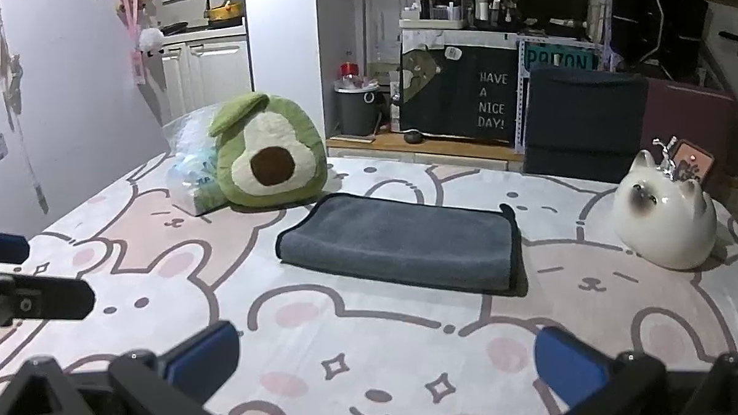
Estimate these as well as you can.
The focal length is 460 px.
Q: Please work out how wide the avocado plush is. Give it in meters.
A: 0.169 m
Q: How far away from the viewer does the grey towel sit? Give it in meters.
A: 0.607 m
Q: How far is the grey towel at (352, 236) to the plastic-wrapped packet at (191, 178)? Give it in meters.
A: 0.287 m
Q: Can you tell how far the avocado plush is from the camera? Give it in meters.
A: 0.686 m
